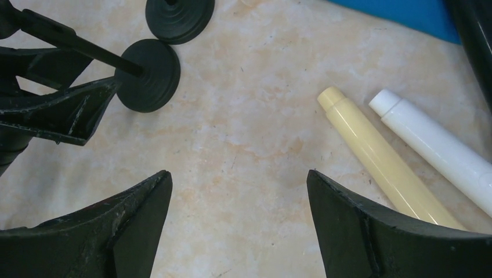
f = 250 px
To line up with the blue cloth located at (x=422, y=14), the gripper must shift right.
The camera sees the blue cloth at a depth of twenty-six centimetres.
